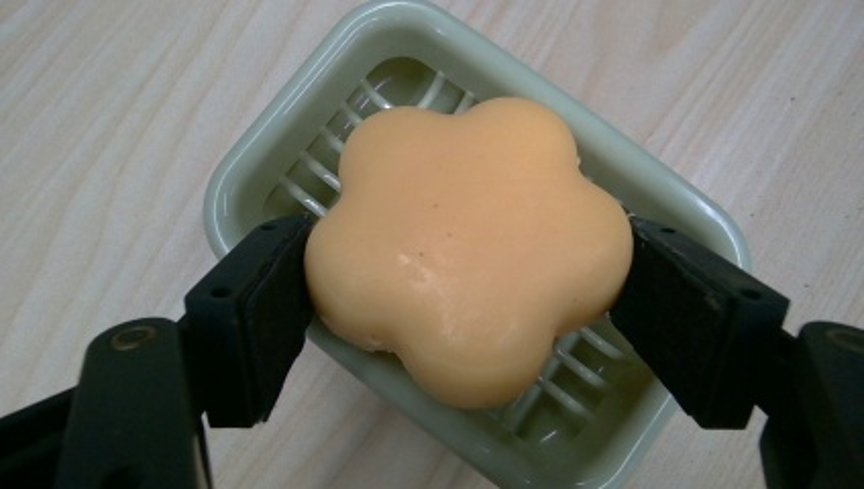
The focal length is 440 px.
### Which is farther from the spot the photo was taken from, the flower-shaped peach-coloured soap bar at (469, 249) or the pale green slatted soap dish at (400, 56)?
The pale green slatted soap dish

